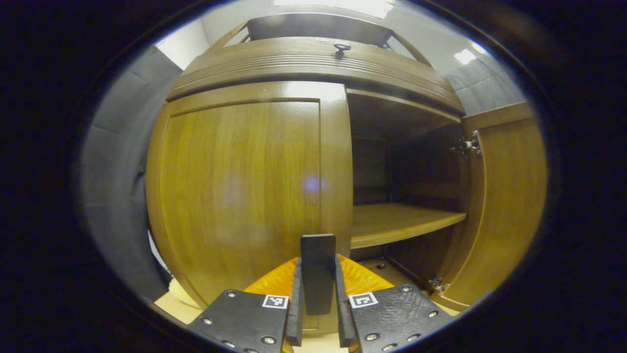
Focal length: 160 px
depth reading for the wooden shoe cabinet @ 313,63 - 0.167m
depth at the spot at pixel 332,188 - 0.166m
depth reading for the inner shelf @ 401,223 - 0.241m
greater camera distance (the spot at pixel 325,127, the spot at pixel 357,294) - the spot at pixel 325,127
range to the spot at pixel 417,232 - 0.198m
